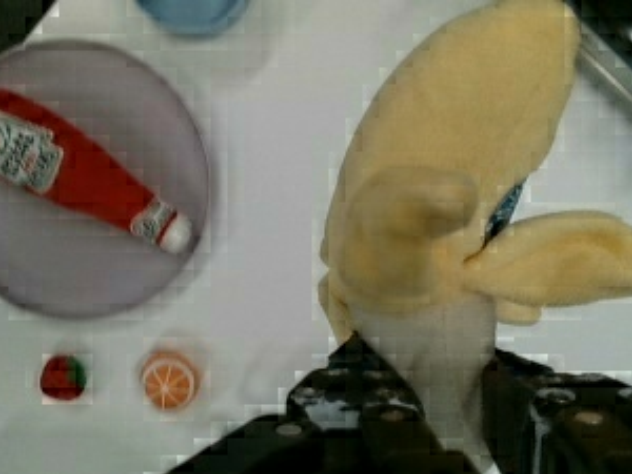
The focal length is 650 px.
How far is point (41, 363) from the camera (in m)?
0.591
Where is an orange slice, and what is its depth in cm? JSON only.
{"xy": [169, 378], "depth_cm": 58.5}
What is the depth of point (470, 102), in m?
0.151
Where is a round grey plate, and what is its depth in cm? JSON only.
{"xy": [70, 268], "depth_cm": 59.3}
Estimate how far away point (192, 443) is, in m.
0.591
